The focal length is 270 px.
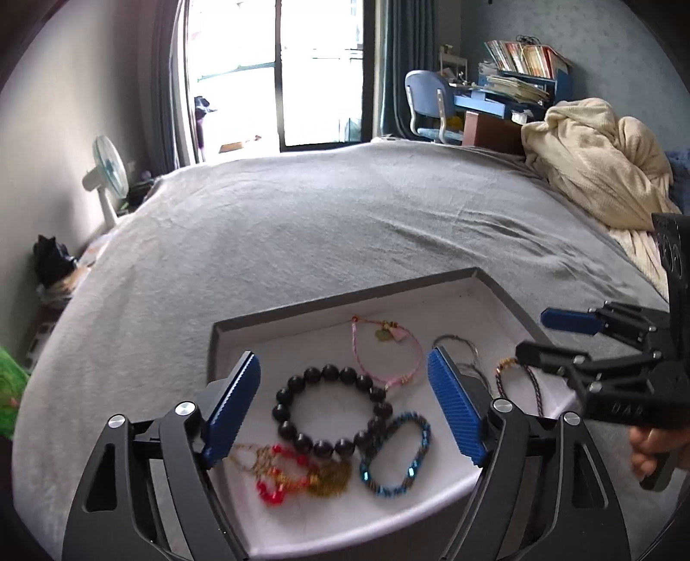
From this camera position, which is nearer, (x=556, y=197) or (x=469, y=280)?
(x=469, y=280)

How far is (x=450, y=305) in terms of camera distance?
28.6 cm

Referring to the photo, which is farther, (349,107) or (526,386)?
(349,107)

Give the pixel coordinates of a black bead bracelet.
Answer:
(334, 410)

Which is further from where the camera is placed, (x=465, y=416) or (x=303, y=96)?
(x=303, y=96)

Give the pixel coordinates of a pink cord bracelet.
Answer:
[386, 352]

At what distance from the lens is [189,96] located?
1.630m

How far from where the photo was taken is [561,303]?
0.944 feet

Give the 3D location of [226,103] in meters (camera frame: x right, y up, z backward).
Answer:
(-1.190, 1.821, -2.005)

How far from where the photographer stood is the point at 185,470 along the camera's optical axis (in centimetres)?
4.6

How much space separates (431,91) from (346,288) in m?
1.266

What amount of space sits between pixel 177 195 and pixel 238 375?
2.140ft

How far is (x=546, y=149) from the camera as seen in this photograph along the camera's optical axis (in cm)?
74.6

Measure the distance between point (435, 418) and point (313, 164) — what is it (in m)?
0.699

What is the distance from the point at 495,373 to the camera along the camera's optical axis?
0.216 m

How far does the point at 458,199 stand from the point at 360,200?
0.739 ft

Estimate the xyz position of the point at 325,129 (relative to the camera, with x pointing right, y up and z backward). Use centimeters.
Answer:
(-18.9, 150.2, -225.2)

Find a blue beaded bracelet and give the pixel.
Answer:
(397, 453)

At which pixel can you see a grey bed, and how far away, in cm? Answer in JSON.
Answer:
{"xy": [324, 233], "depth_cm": 40.2}

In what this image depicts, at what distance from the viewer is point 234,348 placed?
226 millimetres

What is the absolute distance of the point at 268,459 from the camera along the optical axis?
15.1 centimetres
